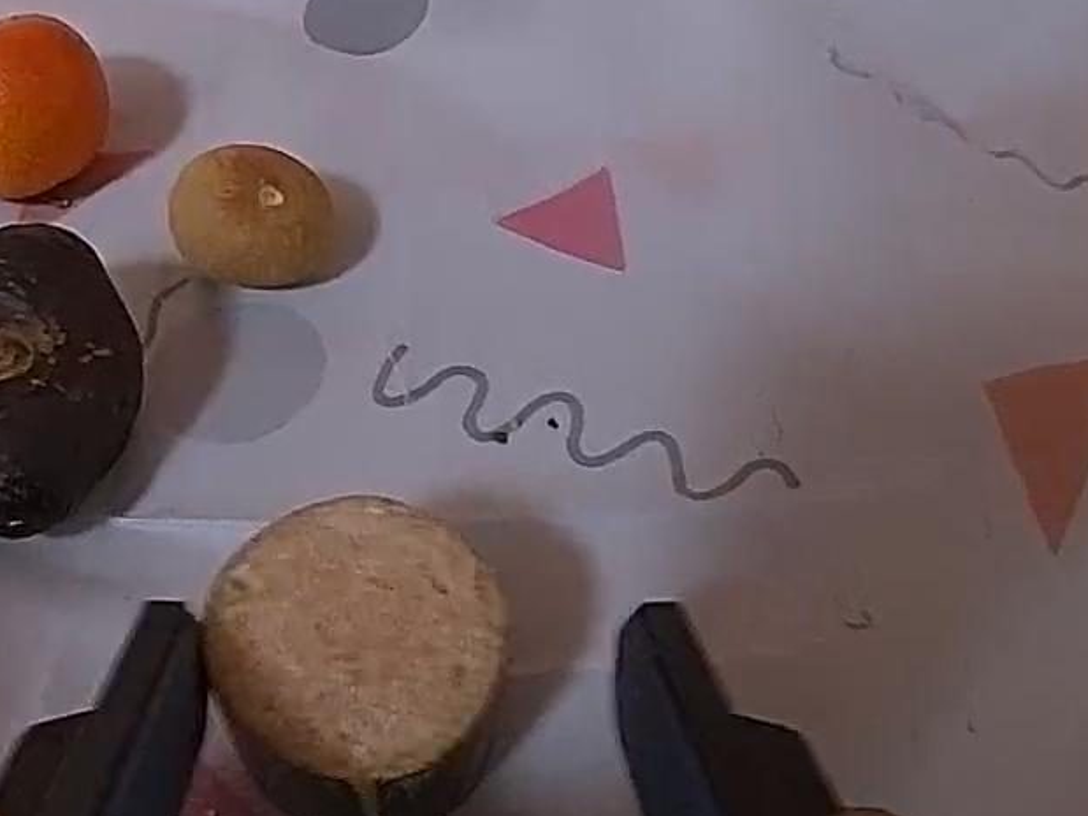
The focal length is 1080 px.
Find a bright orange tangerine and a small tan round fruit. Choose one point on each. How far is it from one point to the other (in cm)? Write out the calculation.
Bright orange tangerine: at (16, 106), depth ≈ 19.8 cm
Small tan round fruit: at (253, 215), depth ≈ 18.4 cm
Difference in the image plane ≈ 5.5 cm
Depth difference = 19.8 - 18.4 = 1.4 cm
Straight-line distance = sqrt(difference in the image plane^2 + depth difference^2) = sqrt(5.5^2 + 1.4^2) = 5.7 cm
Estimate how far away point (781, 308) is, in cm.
18.0
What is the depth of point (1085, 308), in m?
0.174
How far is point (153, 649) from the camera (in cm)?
10.7
